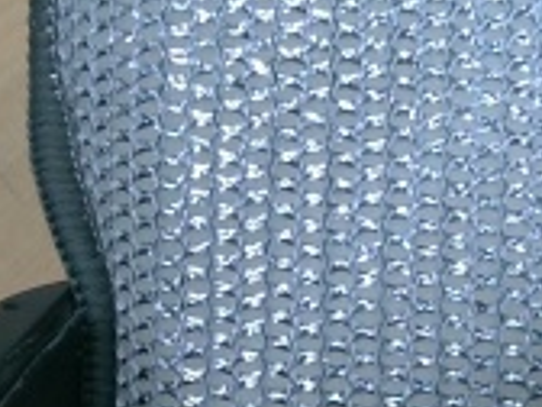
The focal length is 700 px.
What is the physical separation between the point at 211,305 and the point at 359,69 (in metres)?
0.031

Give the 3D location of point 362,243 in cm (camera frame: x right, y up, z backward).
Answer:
(1.0, -0.5, -7.8)

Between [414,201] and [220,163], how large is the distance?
22 millimetres

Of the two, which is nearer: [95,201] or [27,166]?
[95,201]

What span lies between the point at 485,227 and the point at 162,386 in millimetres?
41

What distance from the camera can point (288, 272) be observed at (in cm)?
7.9

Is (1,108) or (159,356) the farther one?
(1,108)

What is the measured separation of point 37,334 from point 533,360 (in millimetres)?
56

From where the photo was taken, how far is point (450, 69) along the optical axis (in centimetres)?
8.1

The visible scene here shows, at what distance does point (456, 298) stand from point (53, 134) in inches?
2.01

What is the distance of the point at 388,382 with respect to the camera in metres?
0.077

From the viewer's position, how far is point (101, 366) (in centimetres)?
8.3

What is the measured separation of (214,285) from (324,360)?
1.5 cm

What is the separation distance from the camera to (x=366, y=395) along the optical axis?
0.253 ft

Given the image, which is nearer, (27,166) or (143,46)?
(143,46)

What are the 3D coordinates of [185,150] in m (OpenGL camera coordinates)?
(-0.010, 0.006, -0.081)

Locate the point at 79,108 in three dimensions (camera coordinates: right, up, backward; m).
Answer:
(-0.023, 0.011, -0.085)

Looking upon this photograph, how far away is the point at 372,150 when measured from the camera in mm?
80

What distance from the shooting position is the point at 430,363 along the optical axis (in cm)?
7.7

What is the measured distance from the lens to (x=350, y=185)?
3.11 inches

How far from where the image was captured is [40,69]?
0.087m
